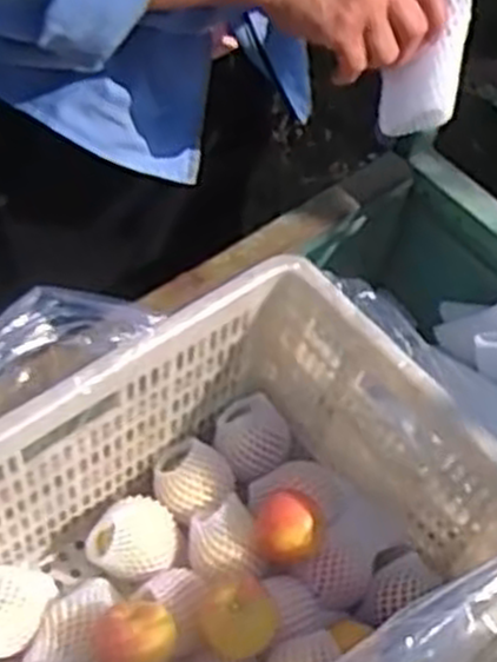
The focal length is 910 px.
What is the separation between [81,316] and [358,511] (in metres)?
0.356

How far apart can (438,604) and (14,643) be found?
40.2 cm

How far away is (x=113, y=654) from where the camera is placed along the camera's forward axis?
2.577 feet

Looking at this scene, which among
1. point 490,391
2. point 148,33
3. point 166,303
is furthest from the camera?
point 490,391

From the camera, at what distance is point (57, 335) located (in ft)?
2.614

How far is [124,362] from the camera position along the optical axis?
787mm

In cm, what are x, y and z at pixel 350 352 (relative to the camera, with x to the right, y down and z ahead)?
(9.3, 2.1, 84.8)

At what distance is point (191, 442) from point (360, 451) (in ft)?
0.595

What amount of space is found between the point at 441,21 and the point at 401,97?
6.3cm

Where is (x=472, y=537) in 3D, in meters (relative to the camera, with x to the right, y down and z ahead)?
(0.206, 0.190, 0.839)

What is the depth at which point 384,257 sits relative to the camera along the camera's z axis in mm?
1040

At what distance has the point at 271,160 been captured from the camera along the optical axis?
1.952 m

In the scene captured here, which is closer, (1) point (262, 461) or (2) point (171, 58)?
(2) point (171, 58)

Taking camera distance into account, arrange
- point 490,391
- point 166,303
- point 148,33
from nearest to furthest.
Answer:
point 148,33 → point 166,303 → point 490,391

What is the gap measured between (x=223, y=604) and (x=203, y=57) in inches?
18.88

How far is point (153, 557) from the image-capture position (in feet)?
2.916

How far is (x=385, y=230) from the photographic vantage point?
40.18 inches

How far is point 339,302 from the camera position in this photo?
846 millimetres

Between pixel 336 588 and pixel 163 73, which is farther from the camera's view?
pixel 336 588

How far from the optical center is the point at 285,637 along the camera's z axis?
2.761 feet

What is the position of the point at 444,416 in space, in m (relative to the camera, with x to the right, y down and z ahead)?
(0.168, 0.074, 0.795)

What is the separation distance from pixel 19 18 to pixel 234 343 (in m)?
0.375

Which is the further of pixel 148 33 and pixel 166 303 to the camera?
pixel 166 303
